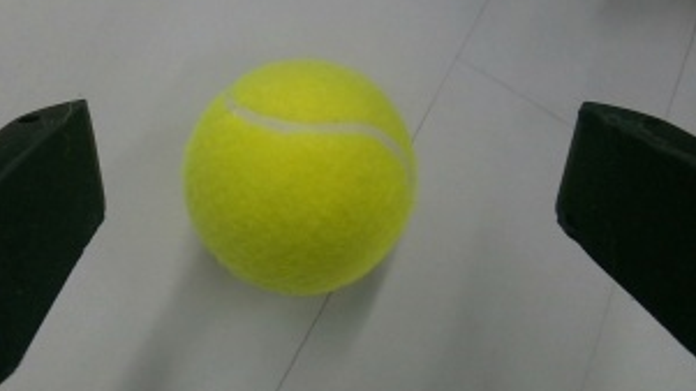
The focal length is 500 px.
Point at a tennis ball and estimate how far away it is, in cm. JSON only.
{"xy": [299, 153], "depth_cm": 11.5}
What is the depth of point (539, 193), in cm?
19.6
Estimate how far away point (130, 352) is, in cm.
15.4
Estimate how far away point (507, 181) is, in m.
0.195
